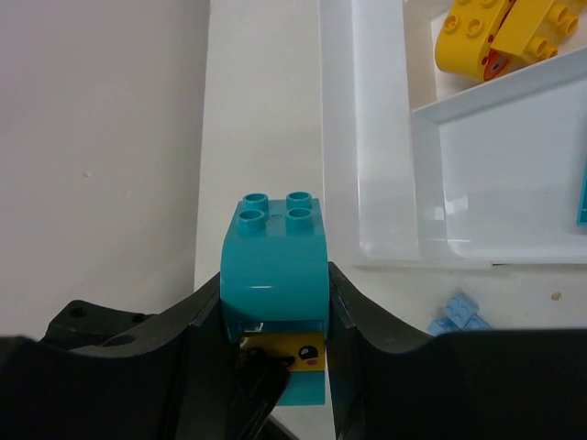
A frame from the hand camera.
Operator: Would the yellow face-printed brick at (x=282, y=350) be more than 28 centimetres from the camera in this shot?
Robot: No.
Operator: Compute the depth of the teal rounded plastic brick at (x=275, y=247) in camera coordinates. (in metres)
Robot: 0.116 metres.
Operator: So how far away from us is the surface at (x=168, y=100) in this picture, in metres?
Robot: 0.665 metres.
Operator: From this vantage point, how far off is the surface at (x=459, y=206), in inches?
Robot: 9.8 inches.
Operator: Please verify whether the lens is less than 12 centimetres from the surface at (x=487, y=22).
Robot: No.
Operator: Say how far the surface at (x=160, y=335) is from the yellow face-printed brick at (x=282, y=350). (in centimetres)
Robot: 5.8 centimetres.
